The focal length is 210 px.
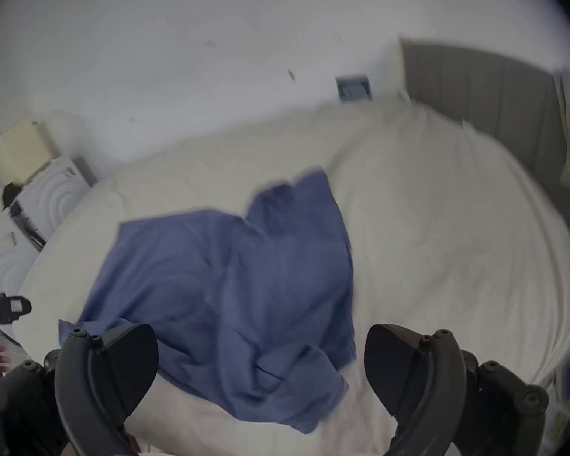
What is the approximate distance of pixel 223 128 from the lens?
41.46 inches

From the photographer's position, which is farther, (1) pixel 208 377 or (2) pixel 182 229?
(2) pixel 182 229

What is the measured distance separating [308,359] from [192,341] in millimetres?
165

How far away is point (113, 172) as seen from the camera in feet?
3.846

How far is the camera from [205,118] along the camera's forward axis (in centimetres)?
100.2

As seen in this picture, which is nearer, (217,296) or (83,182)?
(217,296)

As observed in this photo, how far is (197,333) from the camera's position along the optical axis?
26.1cm

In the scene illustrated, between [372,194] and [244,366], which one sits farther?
[372,194]

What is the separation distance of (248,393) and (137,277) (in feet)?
1.061

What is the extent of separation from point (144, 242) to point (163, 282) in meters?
0.168

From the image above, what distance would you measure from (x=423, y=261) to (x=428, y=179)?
0.230m

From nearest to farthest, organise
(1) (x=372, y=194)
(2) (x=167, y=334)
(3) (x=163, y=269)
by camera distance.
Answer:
(2) (x=167, y=334) → (3) (x=163, y=269) → (1) (x=372, y=194)

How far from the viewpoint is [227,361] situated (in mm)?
224

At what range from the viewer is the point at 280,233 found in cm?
37.0

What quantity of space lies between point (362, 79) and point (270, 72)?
0.480 m

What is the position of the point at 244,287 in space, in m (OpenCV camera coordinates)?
(-0.060, 0.091, 0.305)

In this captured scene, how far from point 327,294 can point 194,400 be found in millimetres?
238

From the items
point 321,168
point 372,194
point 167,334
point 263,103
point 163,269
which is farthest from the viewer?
point 263,103

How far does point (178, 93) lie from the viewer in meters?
0.886

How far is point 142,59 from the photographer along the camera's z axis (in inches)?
27.76

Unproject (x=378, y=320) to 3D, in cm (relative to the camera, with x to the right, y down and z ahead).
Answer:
(12.6, 12.0, 24.5)

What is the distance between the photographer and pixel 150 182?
0.722 meters

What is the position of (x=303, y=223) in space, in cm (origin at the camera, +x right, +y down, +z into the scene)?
(3.4, -0.8, 38.1)
